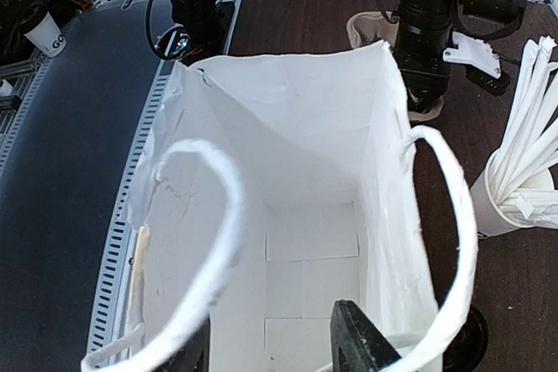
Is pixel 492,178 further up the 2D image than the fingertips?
yes

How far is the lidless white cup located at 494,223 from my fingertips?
29.3 cm

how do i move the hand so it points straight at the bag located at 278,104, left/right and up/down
right by 0.6 cm / up by 2.8 cm

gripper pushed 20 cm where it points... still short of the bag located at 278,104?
no

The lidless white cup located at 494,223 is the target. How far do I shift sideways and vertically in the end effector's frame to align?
right by 23.2 cm / down by 9.5 cm

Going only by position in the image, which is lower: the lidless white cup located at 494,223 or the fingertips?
the fingertips

